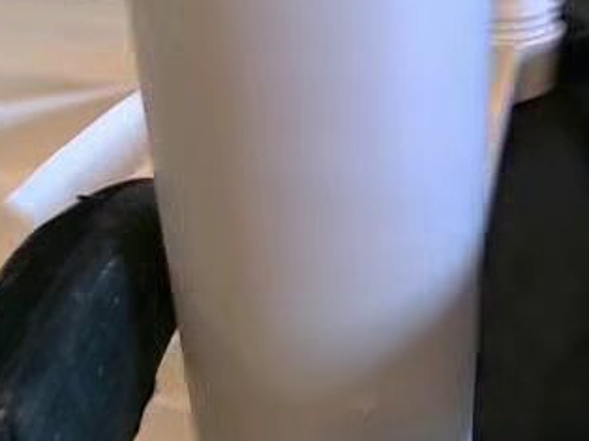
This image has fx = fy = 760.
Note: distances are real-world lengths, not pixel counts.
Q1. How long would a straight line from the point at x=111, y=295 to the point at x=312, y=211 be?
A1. 2.1 cm

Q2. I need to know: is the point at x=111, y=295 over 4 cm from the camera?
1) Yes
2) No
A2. 1

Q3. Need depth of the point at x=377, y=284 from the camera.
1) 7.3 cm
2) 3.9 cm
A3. 1

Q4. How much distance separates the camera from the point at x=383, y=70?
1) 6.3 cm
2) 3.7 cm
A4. 1

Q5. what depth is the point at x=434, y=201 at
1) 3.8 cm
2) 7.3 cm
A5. 2

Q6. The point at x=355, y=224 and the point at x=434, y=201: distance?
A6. 0.9 cm

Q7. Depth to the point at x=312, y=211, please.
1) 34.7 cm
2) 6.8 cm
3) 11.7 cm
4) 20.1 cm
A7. 2

